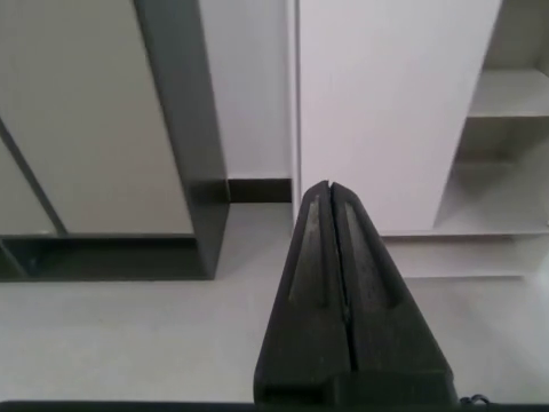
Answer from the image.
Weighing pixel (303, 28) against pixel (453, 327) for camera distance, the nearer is pixel (303, 28).
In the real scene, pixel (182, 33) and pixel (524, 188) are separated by 66.2 centimetres, point to point.
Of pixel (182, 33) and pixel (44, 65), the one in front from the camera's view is pixel (44, 65).
